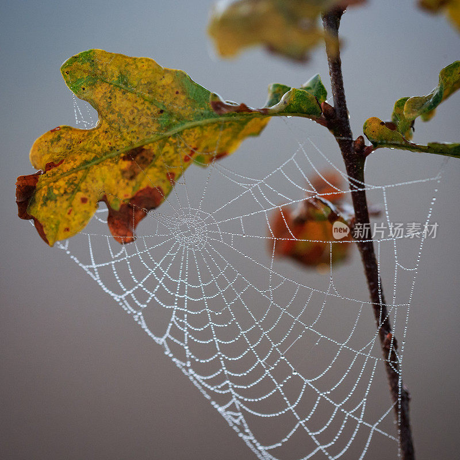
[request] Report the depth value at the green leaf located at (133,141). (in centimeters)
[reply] About 15.8 cm from the camera.
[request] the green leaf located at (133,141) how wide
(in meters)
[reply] I'd estimate 0.043 m.
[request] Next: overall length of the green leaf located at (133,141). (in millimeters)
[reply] Looks like 80 mm.
